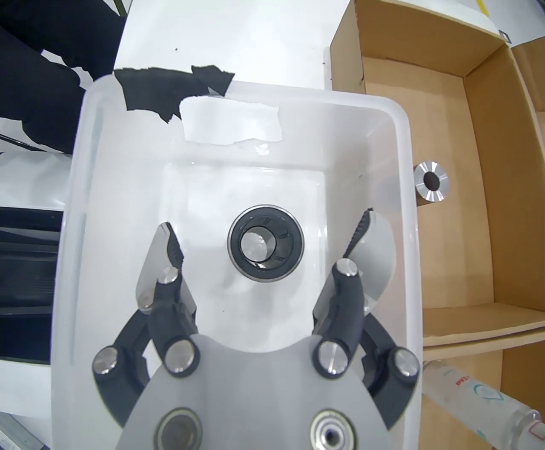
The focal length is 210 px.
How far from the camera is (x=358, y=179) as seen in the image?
16.4 cm

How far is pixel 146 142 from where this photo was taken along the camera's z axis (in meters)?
0.171

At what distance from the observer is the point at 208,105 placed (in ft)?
0.428

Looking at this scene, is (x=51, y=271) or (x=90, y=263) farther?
(x=51, y=271)

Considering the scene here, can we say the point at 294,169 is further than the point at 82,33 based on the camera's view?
No

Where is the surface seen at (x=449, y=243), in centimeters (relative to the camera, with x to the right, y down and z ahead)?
(20.9, 3.3, 21.9)

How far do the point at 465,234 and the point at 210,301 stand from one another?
0.294 m

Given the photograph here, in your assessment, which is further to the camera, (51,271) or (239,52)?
(51,271)

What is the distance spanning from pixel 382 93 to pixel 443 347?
0.878ft

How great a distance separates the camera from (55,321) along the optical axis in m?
0.094

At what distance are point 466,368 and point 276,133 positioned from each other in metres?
0.323

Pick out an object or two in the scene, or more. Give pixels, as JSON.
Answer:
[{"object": "clear bin", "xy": [297, 106]}, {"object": "clear bottle", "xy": [467, 390]}]

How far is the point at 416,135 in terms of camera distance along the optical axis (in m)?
0.236

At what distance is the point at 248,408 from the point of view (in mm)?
47

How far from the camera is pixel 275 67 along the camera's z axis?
235mm

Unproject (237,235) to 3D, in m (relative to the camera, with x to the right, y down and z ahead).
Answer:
(-0.019, 0.014, 0.135)

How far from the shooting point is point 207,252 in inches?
7.72

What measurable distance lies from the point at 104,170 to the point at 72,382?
0.123m
